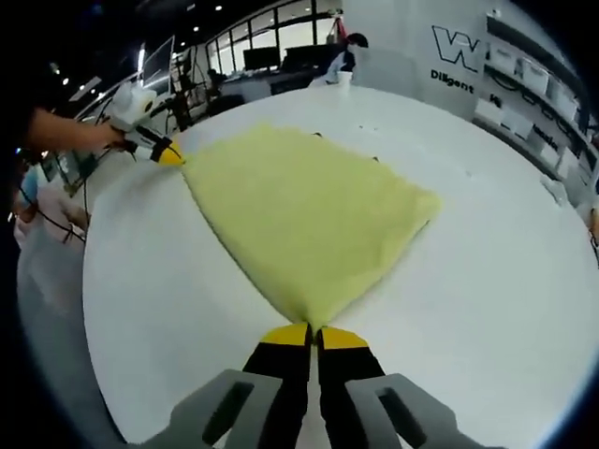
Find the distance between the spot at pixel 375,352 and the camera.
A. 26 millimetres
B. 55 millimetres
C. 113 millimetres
C. 113 millimetres
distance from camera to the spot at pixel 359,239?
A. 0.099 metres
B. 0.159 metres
B. 0.159 metres
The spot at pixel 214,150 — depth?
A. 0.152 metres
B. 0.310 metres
B. 0.310 metres
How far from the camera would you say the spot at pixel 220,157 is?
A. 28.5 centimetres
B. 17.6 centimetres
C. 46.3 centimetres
A. 28.5 centimetres
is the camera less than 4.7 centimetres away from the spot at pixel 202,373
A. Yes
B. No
B. No
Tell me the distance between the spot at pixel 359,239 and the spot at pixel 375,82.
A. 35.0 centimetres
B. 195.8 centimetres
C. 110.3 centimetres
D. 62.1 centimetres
C. 110.3 centimetres
